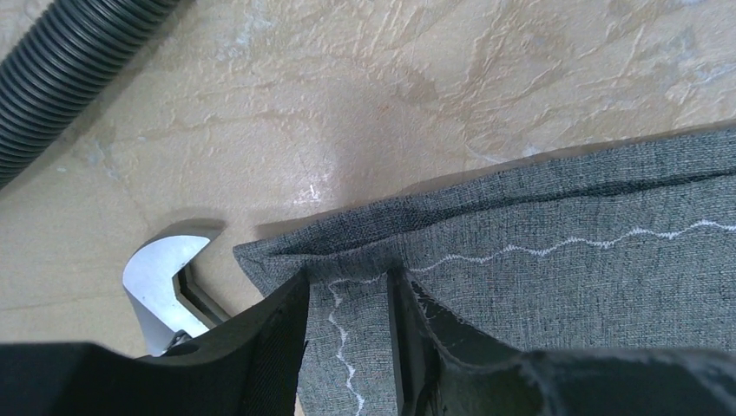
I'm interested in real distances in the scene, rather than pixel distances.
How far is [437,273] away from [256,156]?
86 millimetres

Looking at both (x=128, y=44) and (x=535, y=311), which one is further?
(x=535, y=311)

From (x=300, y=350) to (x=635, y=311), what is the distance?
13.3 cm

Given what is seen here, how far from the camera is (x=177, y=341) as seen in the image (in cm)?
16.5

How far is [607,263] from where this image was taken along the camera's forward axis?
0.472ft

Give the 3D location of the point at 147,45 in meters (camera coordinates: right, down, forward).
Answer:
(-0.086, -0.063, 0.140)

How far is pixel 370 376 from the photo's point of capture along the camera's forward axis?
16.9 cm

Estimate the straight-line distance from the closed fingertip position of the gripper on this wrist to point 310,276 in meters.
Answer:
0.019

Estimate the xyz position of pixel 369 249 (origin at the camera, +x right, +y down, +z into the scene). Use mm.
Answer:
(-2, 15, 148)

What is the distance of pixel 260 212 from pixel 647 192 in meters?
0.147

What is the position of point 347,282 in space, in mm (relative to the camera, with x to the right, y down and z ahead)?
(-11, 29, 154)

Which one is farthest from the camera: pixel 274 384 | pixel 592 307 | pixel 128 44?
pixel 592 307

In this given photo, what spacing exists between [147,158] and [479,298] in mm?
149

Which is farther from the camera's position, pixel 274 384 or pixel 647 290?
pixel 647 290

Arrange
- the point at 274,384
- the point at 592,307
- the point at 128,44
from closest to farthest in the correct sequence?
the point at 274,384
the point at 128,44
the point at 592,307

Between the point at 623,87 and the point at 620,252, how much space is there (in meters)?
0.061

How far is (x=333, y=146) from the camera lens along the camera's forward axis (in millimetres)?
145

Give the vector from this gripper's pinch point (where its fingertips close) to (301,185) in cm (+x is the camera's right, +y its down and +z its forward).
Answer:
(-2.1, -3.6, 0.2)

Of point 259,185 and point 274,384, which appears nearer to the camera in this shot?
point 274,384

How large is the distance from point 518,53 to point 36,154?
0.603ft

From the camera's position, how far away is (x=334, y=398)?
0.176 metres

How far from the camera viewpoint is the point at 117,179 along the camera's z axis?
0.158 metres

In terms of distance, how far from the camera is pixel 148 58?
0.464ft

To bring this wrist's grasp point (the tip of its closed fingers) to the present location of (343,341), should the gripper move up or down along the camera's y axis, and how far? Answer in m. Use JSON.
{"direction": "down", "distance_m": 0.032}

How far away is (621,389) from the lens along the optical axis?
0.032 meters

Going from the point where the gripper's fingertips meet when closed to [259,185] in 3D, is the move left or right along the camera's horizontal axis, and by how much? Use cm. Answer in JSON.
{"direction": "left", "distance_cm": 3.9}

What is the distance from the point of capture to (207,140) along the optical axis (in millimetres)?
149
